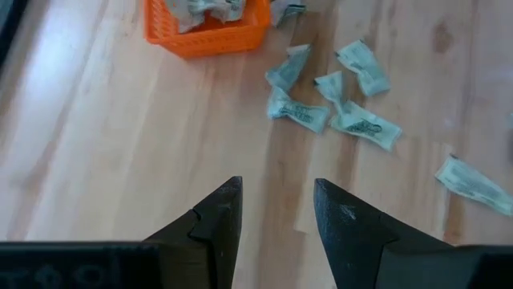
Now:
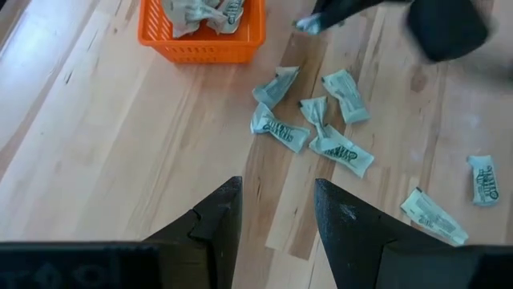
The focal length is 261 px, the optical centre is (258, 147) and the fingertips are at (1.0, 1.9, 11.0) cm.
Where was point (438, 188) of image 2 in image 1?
[475, 152]
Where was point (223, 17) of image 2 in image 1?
[226, 4]
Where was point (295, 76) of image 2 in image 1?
[307, 54]
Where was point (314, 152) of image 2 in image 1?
[336, 130]
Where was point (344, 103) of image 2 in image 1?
[362, 75]
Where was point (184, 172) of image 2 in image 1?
[207, 167]
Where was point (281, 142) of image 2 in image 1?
[301, 124]
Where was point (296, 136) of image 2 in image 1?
[315, 116]
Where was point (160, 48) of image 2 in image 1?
[168, 45]
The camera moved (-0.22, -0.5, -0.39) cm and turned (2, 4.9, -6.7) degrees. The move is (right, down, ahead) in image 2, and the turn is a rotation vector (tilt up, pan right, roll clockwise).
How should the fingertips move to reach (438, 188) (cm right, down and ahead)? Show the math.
In image 1: (475, 152)
Lens distortion: small
Without the rotation = (475, 152) rotated by (-2, -4.9, 6.7) degrees = (438, 183)
Disparity in y = 183 - 188 = -5 px, too small to triangulate
Depth ≈ 26.5 cm
Right of the camera ≈ 18.5 cm
Down from the camera ≈ 4.2 cm
From the fingertips = (right, down, depth) - fingertips = (18.5, 4.2, 26.5) - (1.0, 1.9, 11.0) = (17.5, 2.3, 15.5) cm
Would closing now pinch that exact spot? no
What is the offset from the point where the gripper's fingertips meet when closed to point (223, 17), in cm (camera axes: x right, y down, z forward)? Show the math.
In image 1: (226, 4)
Lens distortion: small
Without the rotation = (226, 4) rotated by (-2, -4.9, 6.7) degrees = (220, 10)
Disparity in y = 10 - 17 = -7 px, too small to triangulate
Depth ≈ 28.0 cm
Right of the camera ≈ -3.8 cm
Down from the camera ≈ -14.1 cm
From the fingertips = (right, down, depth) - fingertips = (-3.8, -14.1, 28.0) - (1.0, 1.9, 11.0) = (-4.8, -16.0, 17.0) cm
Would closing now pinch that exact spot? no
